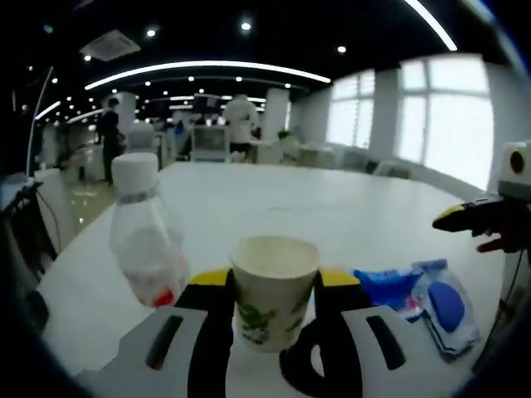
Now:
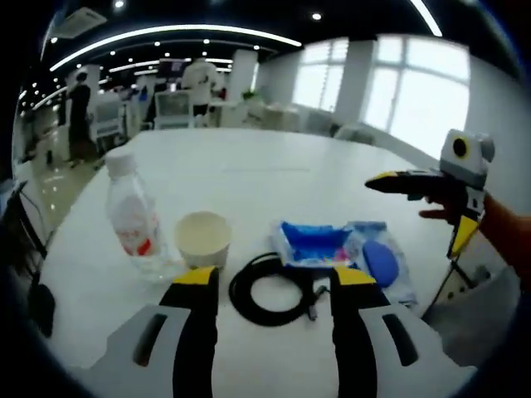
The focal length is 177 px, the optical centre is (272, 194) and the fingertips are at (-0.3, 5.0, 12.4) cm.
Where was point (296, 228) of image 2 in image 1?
[369, 277]
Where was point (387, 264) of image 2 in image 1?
[453, 305]
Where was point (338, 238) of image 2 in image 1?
[408, 284]
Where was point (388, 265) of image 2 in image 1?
[455, 306]
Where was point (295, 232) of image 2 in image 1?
[369, 282]
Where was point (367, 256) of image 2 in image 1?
[434, 299]
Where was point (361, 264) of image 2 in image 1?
[429, 310]
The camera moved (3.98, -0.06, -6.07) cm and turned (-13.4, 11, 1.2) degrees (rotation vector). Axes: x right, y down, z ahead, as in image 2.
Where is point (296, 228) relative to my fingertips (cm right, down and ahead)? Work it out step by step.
Same point in image 1: (369, 277)
Lens distortion: too large to triangulate
Depth by eye ≈ 25.3 cm
Right of the camera ≈ 3.6 cm
Down from the camera ≈ 5.0 cm
From the fingertips = (right, down, depth) - fingertips = (3.6, 5.0, 25.3) - (-0.3, 5.0, 12.4) = (3.9, 0.0, 12.9) cm
If I closed now, would that point be between the fingertips? no
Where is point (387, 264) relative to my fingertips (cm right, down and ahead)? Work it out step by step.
Same point in image 1: (453, 305)
Lens distortion: too large to triangulate
Depth by eye ≈ 25.8 cm
Right of the camera ≈ 21.3 cm
Down from the camera ≈ 12.9 cm
From the fingertips = (right, down, depth) - fingertips = (21.3, 12.9, 25.8) - (-0.3, 5.0, 12.4) = (21.6, 7.9, 13.4) cm
If I closed now, would that point be between the fingertips? no
